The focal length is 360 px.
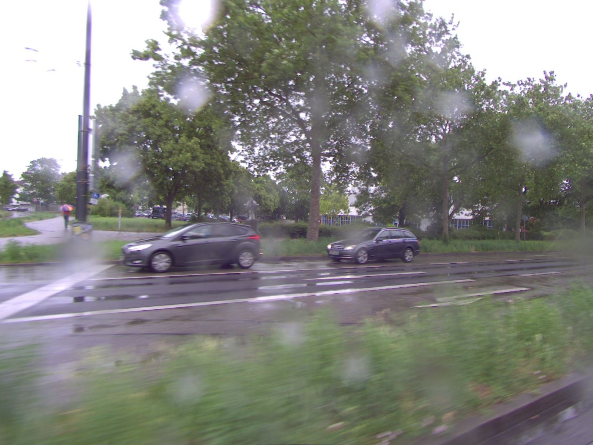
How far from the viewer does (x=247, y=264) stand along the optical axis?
459 inches

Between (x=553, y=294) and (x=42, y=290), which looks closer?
(x=553, y=294)

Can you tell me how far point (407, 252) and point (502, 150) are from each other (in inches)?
474

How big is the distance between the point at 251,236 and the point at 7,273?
747cm

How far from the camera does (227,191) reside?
36.8 m

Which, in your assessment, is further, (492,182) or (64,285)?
(492,182)

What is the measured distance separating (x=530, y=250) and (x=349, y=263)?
23481mm

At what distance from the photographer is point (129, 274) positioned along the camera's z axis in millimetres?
9317

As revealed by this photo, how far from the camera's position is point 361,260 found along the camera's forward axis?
1437 cm

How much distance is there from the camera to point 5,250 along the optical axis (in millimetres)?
11632

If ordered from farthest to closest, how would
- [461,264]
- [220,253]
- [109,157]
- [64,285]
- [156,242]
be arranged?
[109,157]
[461,264]
[220,253]
[156,242]
[64,285]

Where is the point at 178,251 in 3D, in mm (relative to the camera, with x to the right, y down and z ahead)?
(-3415, 815, 10567)

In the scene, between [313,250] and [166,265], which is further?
[313,250]

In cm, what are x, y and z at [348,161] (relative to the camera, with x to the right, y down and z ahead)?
(348, -392, 2425)

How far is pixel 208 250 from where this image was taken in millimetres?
11124

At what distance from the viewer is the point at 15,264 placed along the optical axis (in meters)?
11.2

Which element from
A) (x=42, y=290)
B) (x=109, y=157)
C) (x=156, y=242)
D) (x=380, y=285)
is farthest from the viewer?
(x=109, y=157)

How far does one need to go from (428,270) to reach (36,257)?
486 inches

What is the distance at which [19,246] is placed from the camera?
1156 cm

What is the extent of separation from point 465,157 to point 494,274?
18.5 m

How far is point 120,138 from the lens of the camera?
3015 centimetres

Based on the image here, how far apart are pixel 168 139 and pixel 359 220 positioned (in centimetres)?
2098

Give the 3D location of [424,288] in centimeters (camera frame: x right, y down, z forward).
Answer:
(306, 152, 868)
